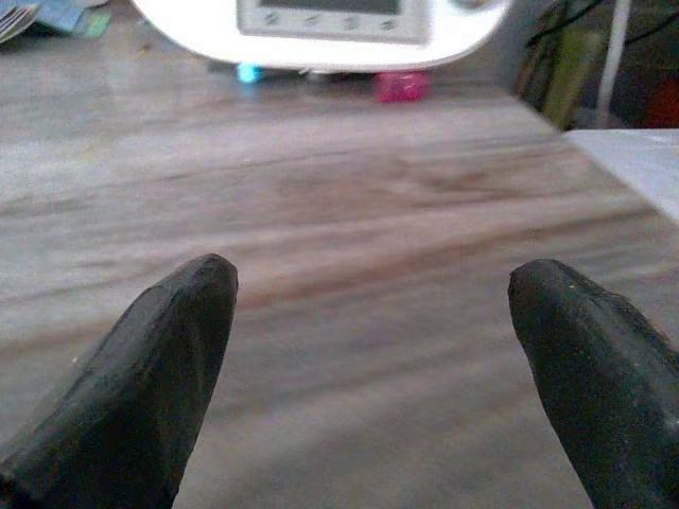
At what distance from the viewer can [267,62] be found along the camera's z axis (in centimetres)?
25.9

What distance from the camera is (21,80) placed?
26.0 cm

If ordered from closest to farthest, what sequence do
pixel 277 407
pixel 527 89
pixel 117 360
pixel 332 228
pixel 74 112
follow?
pixel 117 360 → pixel 277 407 → pixel 332 228 → pixel 74 112 → pixel 527 89

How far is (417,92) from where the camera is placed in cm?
28.4

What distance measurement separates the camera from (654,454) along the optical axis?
0.057m

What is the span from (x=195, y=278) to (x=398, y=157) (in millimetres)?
162

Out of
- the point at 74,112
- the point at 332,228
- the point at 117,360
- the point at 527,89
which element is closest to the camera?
the point at 117,360

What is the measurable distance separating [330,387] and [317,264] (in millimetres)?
50

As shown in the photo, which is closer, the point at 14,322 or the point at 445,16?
the point at 14,322

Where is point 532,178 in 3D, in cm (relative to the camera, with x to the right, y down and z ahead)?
(10.0, -3.6, 22.0)

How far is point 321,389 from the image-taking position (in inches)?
4.64

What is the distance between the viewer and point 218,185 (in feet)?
0.624

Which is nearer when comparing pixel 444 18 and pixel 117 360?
pixel 117 360

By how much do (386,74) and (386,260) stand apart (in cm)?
16.4

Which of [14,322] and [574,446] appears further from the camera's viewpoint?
[14,322]

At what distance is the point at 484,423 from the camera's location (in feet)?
0.374

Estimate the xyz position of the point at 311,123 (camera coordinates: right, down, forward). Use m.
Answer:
(-0.016, -0.072, 0.247)

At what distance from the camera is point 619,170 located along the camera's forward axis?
0.810 ft

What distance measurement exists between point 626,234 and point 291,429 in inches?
6.66

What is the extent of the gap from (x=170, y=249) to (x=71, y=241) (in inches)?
1.41

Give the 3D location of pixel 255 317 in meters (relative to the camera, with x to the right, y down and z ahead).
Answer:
(-0.026, 0.022, 0.135)

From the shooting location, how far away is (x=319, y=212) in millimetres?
181

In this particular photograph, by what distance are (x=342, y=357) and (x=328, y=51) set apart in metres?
0.206
